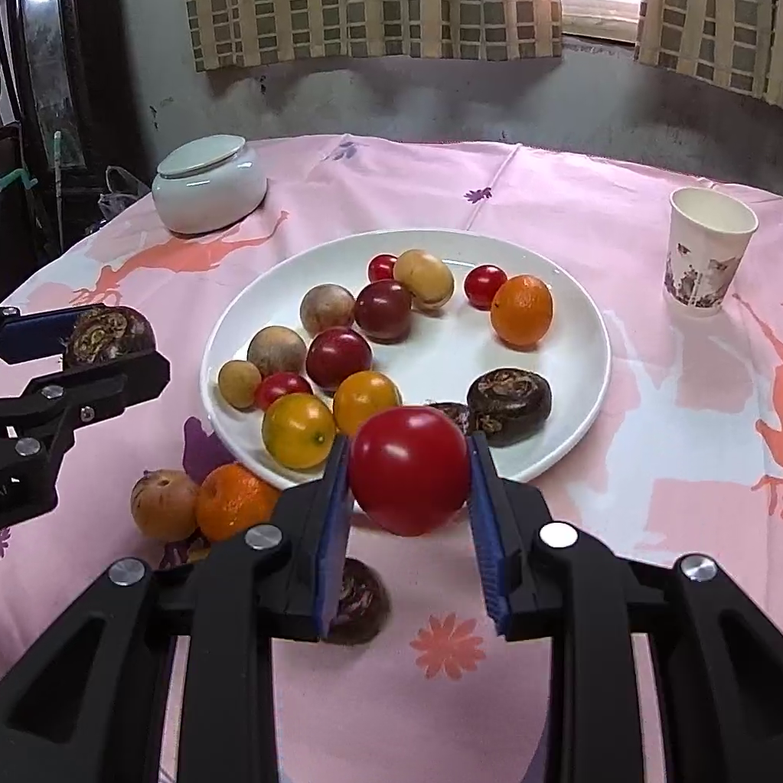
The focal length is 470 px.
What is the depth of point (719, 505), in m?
0.202
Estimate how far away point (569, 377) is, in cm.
27.6
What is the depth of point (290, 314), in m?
0.349
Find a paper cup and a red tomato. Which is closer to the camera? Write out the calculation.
Paper cup: at (701, 272), depth ≈ 29.5 cm
Red tomato: at (408, 469), depth ≈ 10.1 cm
Comparison: 10.1 < 29.5
Closer to the camera: red tomato
